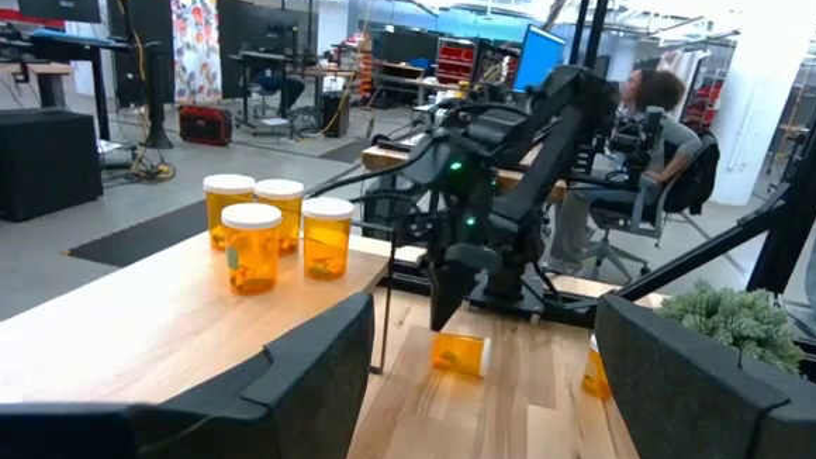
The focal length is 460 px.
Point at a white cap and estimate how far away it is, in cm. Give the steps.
Pixel: (245, 217)
Edges: (221, 216), (280, 216)
Size in pixels = 280 − 221 = 59 px
Actual size ≈ 4.4 cm
Distance from the camera = focal length × actual size ÷ size in pixels = 460 × 4.4 ÷ 59 = 34.3 cm
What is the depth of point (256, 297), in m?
0.38
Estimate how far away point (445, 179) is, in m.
0.50
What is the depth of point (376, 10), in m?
4.93
